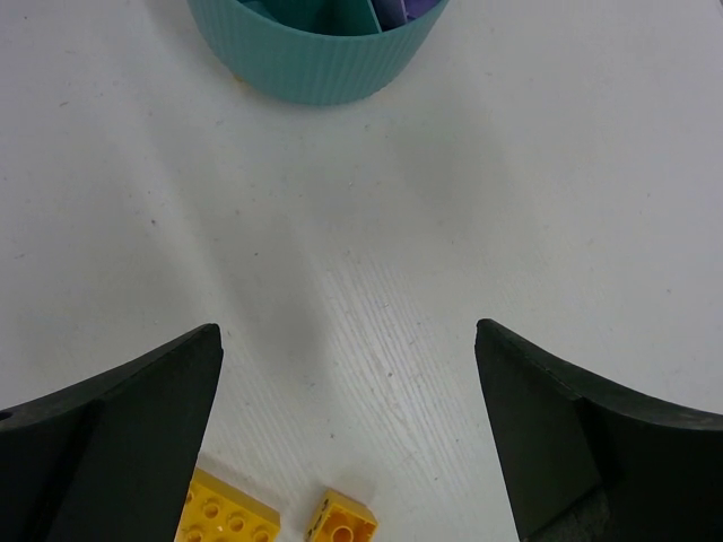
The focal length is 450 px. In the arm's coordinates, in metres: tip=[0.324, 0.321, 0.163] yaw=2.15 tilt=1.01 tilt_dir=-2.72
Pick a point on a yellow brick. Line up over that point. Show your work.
Yellow brick: at (219, 513)
Spot straight below the gripper: (304, 330)
Gap right in the image ≈ -0.048 m
Gap up in the image ≈ -0.099 m
Image right, in the arm's axes = (cos(yaw), sin(yaw)) = (cos(2.15), sin(2.15)) = (-0.547, 0.837)
Image up, in the arm's axes = (-sin(yaw), cos(yaw)) = (-0.837, -0.547)
Move = gap right × image right + gap up × image up = -0.048 × (-0.547, 0.837) + (-0.099) × (-0.837, -0.547) = (0.109, 0.014) m
Target = tip + move = (0.324, 0.321) + (0.109, 0.014) = (0.433, 0.335) m
Distance to move = √(0.109² + 0.014²) = 0.110 m
Already lined up (within 0.02 m)? 0.110 ≥ 0.02, so no
